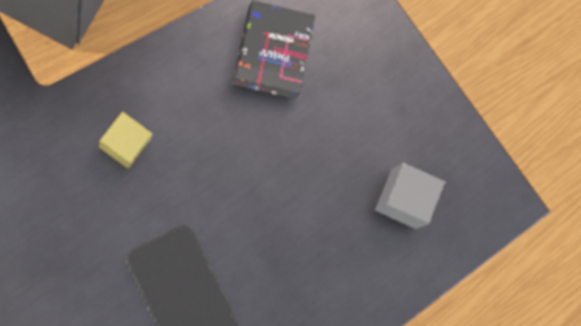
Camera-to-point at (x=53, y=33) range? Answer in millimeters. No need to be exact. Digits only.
1175
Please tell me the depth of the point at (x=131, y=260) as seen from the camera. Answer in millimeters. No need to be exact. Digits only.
1176
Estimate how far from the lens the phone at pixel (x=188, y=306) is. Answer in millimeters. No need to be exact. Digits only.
1179
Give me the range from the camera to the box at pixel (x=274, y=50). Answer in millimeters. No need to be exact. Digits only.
1216
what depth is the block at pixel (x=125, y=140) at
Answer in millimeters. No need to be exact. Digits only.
1164
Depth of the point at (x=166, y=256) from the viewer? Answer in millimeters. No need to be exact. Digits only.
1183
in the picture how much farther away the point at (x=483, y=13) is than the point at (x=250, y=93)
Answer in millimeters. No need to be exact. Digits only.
897
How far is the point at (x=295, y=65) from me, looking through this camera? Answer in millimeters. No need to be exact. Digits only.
1218
